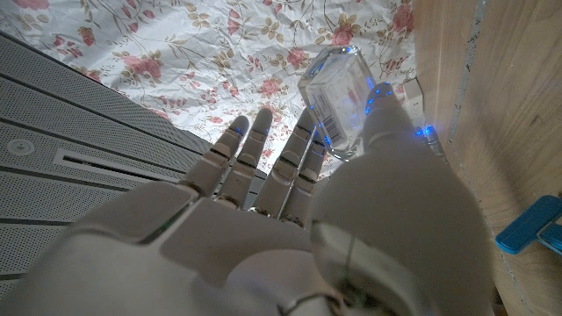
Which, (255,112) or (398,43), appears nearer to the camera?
(398,43)

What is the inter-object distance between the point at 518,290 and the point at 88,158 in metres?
1.755

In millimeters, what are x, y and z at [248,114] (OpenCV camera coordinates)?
(-133, -173, 734)

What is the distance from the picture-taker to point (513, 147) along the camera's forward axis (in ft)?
0.886

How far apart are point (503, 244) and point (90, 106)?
1.732m

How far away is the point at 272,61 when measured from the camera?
0.557 meters

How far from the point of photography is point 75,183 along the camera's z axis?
104.0 cm

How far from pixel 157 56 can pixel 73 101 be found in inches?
40.19

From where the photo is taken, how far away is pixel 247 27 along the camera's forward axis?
0.491 meters

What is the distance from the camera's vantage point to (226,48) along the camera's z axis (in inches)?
20.87

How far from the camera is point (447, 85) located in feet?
1.407

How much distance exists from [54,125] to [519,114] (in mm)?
1691

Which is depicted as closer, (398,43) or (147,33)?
(147,33)

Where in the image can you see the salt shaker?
(341, 99)

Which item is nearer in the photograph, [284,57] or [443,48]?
[443,48]

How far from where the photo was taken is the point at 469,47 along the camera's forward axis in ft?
0.966

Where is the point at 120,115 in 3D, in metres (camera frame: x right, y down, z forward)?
(-1.059, -0.295, 1.273)

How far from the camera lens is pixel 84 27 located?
1.558 ft
